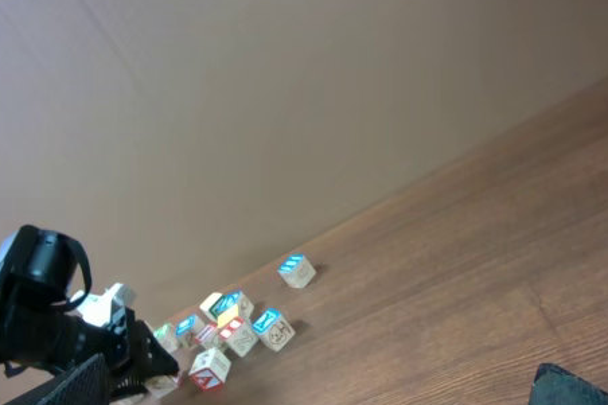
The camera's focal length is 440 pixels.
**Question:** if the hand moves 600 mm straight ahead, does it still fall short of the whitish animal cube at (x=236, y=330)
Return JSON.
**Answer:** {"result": false}

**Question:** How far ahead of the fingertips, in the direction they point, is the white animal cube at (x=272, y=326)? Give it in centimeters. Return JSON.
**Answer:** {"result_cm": 30}

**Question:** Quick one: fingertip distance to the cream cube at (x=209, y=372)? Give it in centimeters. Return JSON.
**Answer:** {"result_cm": 41}

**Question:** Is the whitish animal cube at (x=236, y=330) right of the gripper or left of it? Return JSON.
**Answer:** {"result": "left"}

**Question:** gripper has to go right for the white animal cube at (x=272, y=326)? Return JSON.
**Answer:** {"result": false}

